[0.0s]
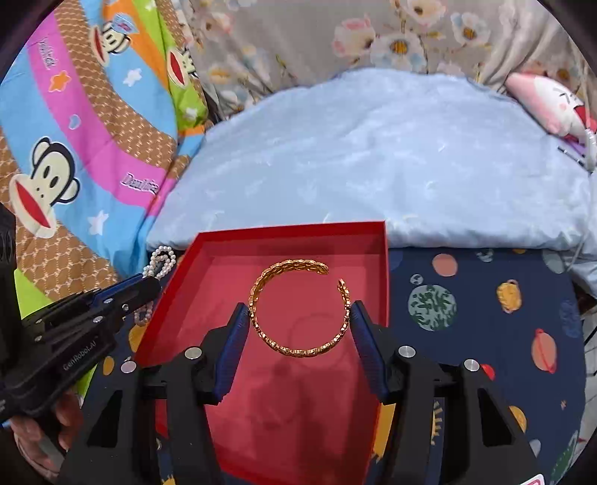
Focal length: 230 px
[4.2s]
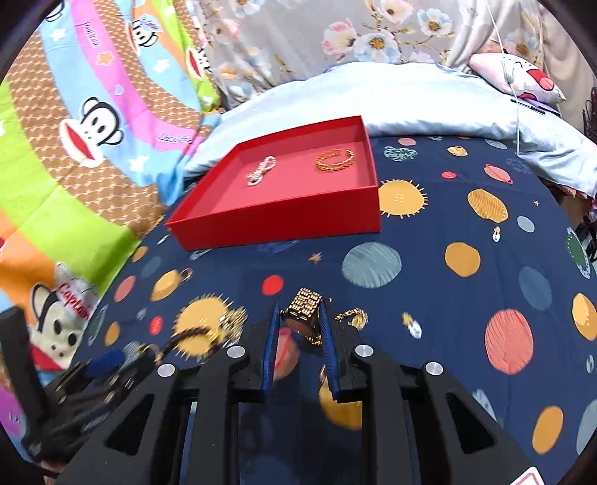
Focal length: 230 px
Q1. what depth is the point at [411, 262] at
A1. 6.9in

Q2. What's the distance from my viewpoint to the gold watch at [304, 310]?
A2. 4.7in

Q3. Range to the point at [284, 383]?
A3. 5.5in

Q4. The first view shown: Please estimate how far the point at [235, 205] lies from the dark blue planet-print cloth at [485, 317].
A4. 14.1in

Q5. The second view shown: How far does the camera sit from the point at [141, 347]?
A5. 7.5in

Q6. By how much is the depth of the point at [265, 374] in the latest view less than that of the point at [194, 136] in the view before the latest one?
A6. 21.3in

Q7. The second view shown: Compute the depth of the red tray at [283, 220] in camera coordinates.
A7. 8.4in

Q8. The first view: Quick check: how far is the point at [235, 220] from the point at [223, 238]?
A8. 1.4in

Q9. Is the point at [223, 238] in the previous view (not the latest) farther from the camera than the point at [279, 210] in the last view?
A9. Yep

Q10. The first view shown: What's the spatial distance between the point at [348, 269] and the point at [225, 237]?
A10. 6.2in

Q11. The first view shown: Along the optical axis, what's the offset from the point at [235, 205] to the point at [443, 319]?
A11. -6.3in

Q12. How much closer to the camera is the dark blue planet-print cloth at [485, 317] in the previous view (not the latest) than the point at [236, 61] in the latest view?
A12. 26.6in

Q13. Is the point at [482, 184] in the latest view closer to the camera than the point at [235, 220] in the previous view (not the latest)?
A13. Yep

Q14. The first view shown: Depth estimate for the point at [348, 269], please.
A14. 9.8in

